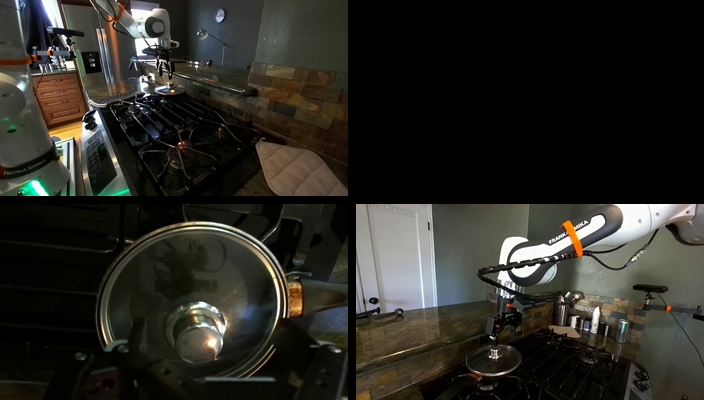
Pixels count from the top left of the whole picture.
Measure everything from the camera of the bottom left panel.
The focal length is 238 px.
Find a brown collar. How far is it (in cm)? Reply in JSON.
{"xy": [295, 299], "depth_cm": 24.4}
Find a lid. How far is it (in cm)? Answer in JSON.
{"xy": [189, 285], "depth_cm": 25.2}
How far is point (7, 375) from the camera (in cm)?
38.9
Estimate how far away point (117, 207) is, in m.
0.26
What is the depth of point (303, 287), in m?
0.24
